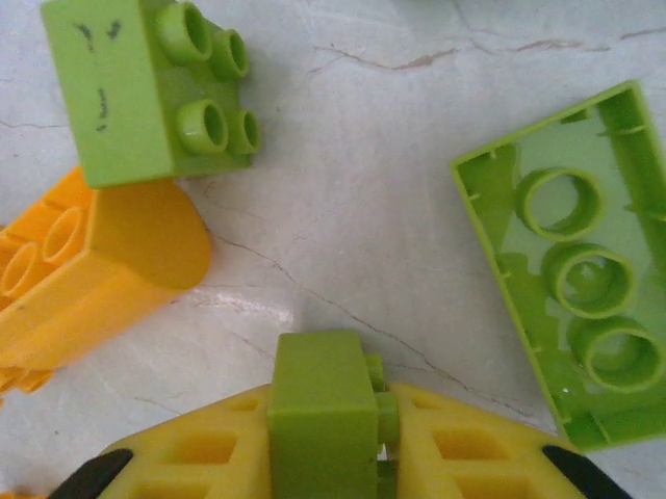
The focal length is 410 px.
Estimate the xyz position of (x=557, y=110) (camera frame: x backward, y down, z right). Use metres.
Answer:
(-0.081, -0.028, 0.046)

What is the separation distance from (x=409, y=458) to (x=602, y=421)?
4.6cm

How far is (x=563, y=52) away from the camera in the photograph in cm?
7.8

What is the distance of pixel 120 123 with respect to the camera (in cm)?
6.9

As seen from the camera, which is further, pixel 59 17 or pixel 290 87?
pixel 290 87

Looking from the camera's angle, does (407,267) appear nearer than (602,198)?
No

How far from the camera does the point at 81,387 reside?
0.129m

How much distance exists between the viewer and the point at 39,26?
0.104 m

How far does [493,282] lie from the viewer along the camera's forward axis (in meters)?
0.091

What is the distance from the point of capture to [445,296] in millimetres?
94

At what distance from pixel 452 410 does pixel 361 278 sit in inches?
1.41

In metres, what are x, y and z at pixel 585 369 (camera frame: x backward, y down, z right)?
(-0.078, 0.023, 0.049)

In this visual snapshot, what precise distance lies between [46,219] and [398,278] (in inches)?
3.34

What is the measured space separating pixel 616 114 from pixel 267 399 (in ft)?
0.271

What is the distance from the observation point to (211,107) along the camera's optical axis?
73 mm

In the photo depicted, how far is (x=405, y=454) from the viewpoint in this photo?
0.224ft

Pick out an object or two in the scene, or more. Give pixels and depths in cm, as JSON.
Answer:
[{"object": "green square brick", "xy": [134, 93], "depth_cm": 6.7}, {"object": "long green brick", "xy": [583, 260], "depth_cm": 7.7}, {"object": "yellow brick", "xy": [84, 270], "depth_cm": 7.4}, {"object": "small green brick", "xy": [324, 405], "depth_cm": 7.1}]

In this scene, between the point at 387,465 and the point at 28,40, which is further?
the point at 28,40
